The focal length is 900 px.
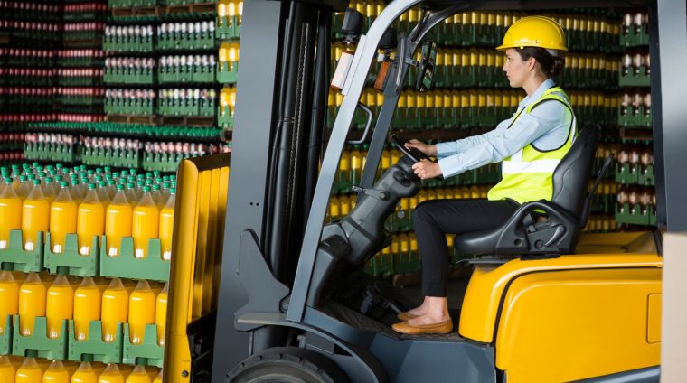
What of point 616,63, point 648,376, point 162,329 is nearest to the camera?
point 648,376

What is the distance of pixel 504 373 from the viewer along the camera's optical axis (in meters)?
4.29

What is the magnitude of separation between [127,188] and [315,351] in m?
1.79

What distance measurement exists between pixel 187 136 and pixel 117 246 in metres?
6.67

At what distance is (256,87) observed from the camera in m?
4.70

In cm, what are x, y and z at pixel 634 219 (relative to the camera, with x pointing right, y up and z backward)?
(372, -35, -1152)

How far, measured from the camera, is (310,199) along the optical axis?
5148 millimetres

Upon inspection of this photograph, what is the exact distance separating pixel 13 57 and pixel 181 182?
11676 millimetres

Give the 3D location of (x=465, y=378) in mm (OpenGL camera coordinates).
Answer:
(598, -918, -4430)

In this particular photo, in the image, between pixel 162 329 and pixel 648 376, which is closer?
pixel 648 376

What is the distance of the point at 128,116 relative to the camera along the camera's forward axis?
1312 cm

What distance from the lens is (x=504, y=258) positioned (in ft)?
15.1

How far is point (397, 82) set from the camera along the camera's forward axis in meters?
4.70

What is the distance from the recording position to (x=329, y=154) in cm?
429

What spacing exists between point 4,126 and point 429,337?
12.3 meters

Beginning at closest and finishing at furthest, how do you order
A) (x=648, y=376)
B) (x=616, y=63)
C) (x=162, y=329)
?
(x=648, y=376) → (x=162, y=329) → (x=616, y=63)

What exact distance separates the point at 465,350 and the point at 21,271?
8.98 ft

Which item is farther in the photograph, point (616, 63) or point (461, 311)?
point (616, 63)

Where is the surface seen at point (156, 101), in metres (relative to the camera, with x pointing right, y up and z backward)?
(-2.65, 1.28, -12.79)

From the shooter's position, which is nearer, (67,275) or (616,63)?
(67,275)

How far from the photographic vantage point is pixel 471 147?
480 centimetres

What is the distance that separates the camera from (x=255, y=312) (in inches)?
179

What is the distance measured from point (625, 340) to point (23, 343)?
332cm
